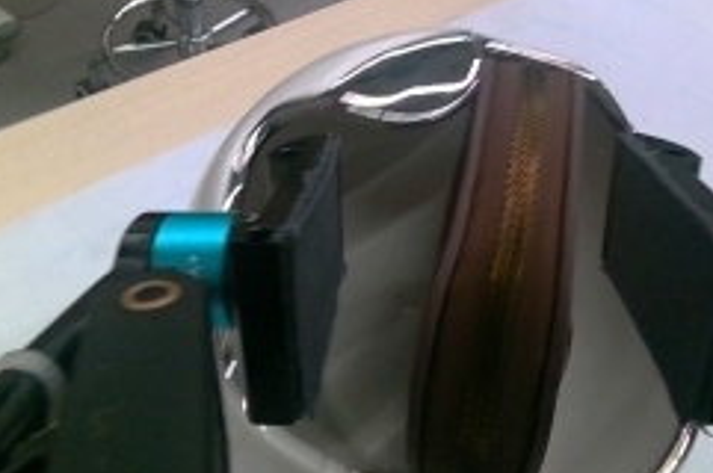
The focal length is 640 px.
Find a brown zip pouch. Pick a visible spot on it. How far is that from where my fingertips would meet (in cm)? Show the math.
Where the fingertips would meet: pixel (479, 216), depth ≈ 11.2 cm
Brown zip pouch: pixel (495, 329), depth ≈ 10.6 cm
Forward = object depth - fingertip depth = 10.6 - 11.2 = -0.6 cm
Right of the fingertips ≈ 0.2 cm
Down from the fingertips ≈ 1.8 cm
Straight-line distance = √(forward² + right² + down²) = √((-0.6)² + 0.2² + 1.8²) = 1.9 cm
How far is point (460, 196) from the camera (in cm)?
12.4
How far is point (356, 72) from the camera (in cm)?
14.0
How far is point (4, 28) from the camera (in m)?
1.23
